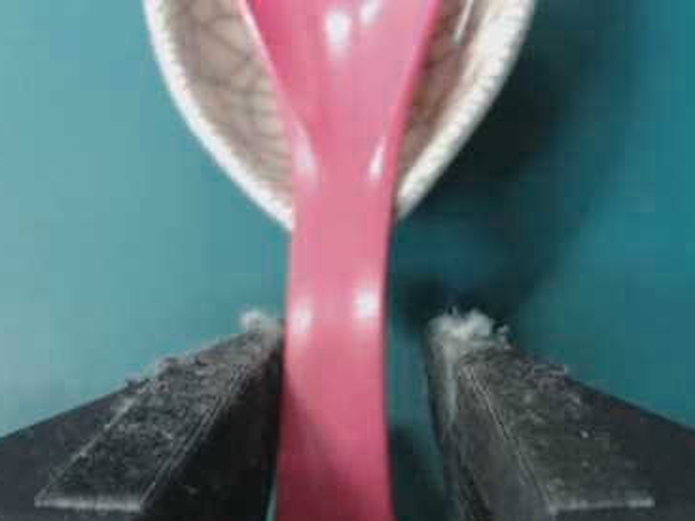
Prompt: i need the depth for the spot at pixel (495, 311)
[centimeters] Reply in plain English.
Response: The camera's distance to the spot at pixel (495, 311) comes out to 18.0 centimeters.

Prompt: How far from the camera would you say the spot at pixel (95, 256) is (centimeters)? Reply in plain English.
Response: Looking through the camera, the spot at pixel (95, 256) is about 19.5 centimeters away.

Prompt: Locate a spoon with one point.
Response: (339, 103)

